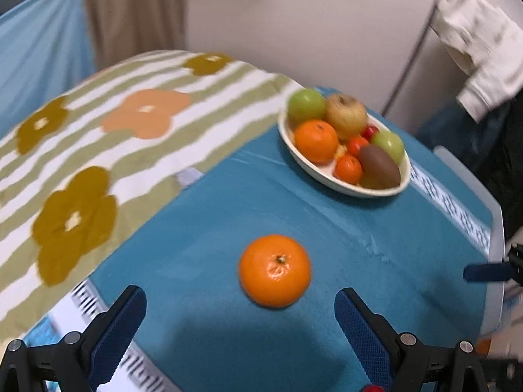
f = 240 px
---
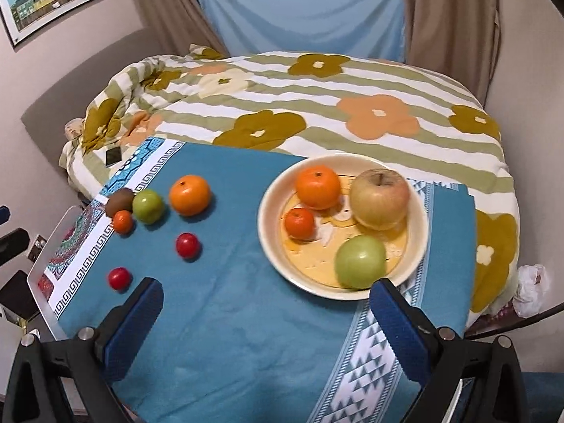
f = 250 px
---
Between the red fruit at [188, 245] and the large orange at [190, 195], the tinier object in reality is the red fruit.
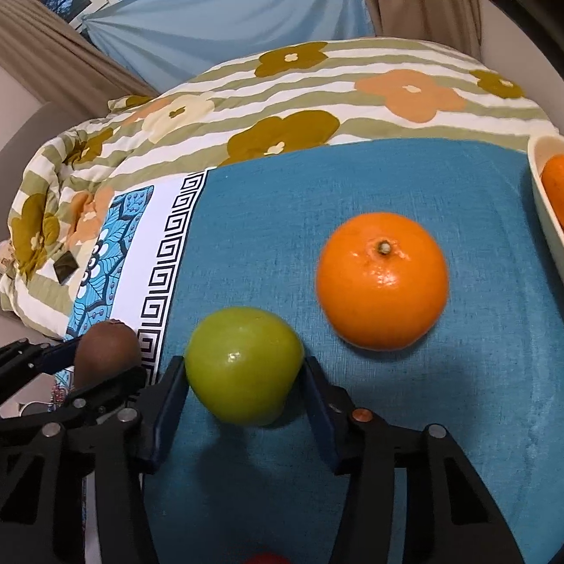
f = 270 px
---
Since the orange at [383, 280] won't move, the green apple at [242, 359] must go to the right in the image to meet it.
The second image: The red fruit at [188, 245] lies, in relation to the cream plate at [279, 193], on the left side of it in the image.
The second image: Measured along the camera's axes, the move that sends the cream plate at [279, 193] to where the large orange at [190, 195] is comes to 11.8 cm to the left, 0.1 cm down and 0.7 cm forward.
